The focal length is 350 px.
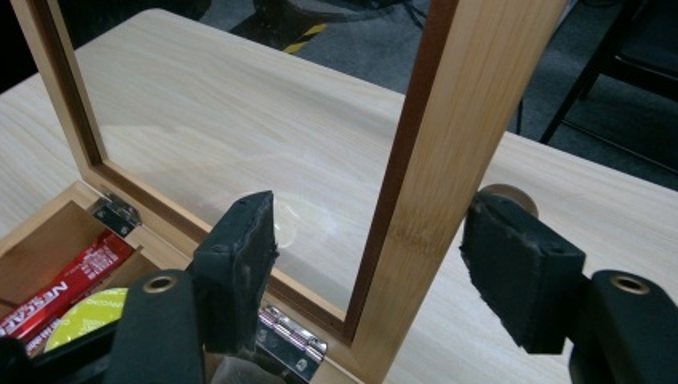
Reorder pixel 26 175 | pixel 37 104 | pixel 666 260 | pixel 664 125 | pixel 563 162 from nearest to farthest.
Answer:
1. pixel 666 260
2. pixel 563 162
3. pixel 26 175
4. pixel 37 104
5. pixel 664 125

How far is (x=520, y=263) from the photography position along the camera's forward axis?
7.3 cm

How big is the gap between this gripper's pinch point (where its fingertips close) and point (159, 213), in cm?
13.6

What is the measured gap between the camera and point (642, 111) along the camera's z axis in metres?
1.165

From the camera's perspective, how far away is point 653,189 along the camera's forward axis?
0.285 meters

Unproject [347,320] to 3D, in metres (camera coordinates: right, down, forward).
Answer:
(0.004, 0.053, 0.143)

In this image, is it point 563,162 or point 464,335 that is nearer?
point 464,335

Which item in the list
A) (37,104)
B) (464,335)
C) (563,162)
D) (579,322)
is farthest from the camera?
(37,104)

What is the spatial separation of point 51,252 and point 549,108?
1388mm

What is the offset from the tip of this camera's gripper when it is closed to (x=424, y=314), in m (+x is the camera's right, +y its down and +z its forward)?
(0.051, 0.079, 0.128)

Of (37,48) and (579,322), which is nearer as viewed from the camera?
(579,322)

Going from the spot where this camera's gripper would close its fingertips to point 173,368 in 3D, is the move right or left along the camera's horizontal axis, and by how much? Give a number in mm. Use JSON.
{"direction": "left", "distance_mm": 32}

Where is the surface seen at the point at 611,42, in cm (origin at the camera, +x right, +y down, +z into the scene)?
(60.8, -33.2, 76.8)

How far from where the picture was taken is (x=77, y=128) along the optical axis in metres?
0.200

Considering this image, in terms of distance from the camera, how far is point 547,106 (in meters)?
1.210

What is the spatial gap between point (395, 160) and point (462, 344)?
0.186m

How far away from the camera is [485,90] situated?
2.37 inches

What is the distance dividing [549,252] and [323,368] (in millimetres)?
124

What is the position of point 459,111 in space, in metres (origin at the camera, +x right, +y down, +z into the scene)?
(0.022, -0.015, 0.064)

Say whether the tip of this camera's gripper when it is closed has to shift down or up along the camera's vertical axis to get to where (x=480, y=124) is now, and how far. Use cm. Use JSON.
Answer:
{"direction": "up", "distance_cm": 1.9}

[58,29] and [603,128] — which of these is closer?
[58,29]

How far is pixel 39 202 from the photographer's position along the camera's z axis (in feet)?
1.036

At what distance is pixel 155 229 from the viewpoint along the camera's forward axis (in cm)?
20.1

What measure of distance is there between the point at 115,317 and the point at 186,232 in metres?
0.054

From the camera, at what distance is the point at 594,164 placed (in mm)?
303

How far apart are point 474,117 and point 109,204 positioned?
23.1 cm

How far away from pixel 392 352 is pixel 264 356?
6.5 cm
